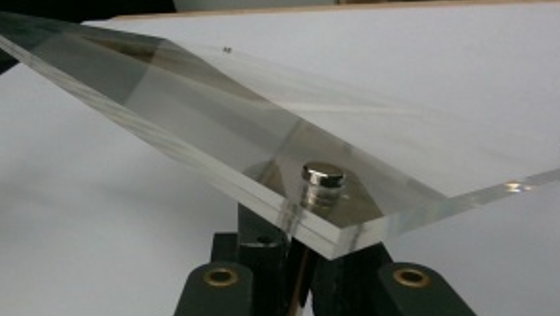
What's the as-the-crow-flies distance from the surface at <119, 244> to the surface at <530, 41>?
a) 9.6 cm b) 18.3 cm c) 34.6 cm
c) 34.6 cm

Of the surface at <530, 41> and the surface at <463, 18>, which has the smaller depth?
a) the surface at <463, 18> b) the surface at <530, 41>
b) the surface at <530, 41>

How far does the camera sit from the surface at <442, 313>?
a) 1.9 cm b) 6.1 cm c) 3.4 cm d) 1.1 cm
b) 6.1 cm

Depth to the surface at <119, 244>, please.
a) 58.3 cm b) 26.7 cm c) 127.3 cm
b) 26.7 cm

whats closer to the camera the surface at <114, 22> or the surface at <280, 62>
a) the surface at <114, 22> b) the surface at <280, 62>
b) the surface at <280, 62>

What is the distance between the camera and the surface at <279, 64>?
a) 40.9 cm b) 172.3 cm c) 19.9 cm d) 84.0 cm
a) 40.9 cm

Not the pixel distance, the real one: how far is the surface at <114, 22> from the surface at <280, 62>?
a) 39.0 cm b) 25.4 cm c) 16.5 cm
a) 39.0 cm

